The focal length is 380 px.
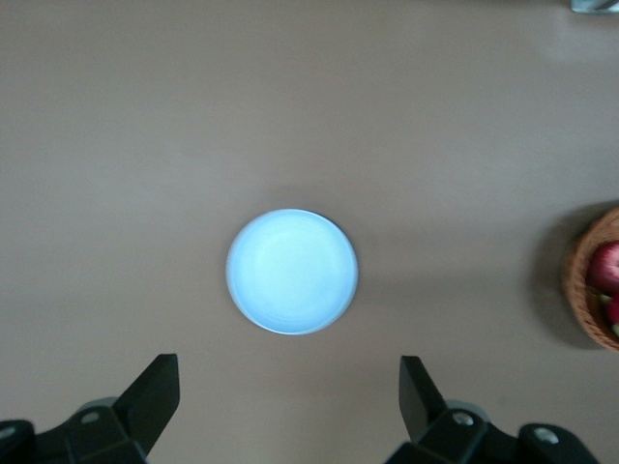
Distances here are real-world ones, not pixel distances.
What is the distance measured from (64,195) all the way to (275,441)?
1.733ft

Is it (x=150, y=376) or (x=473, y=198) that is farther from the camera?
(x=473, y=198)

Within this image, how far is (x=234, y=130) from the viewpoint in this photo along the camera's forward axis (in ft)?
1.929

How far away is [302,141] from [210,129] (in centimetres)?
14.5

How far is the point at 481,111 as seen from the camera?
60.1 cm

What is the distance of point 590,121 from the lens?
610 millimetres

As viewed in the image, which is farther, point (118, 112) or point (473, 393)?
point (473, 393)

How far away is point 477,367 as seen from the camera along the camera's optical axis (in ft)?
2.086

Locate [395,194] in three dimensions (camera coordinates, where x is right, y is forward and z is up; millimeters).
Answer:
(133, 607, 67)

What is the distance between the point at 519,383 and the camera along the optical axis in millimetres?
641

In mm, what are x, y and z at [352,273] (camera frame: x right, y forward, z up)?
(63, 594, -58)

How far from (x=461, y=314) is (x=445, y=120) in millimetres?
322

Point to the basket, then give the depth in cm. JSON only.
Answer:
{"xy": [580, 278], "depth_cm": 55.8}

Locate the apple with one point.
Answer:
(607, 269)

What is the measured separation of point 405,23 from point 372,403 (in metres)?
0.622

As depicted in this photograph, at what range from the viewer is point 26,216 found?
0.585 meters

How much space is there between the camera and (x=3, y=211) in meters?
0.583

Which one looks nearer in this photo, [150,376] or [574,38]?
[150,376]

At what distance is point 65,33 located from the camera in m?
0.566
